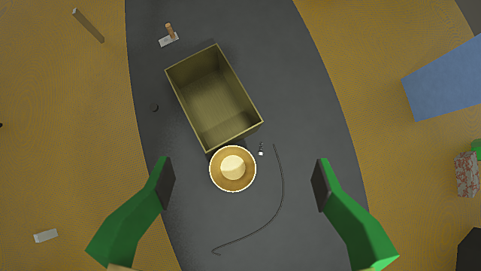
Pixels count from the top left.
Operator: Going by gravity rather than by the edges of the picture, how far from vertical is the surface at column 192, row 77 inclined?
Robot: around 0°
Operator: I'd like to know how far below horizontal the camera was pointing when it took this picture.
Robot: around 82°
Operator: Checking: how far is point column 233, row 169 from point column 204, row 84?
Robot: around 10.0 inches
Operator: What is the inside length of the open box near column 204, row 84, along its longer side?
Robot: around 8.3 inches
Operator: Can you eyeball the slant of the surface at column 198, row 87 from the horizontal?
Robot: around 0°
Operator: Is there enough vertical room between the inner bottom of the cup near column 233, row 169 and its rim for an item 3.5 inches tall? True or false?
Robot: true
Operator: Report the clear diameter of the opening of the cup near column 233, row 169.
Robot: around 3.7 inches
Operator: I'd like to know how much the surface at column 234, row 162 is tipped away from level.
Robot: around 0°
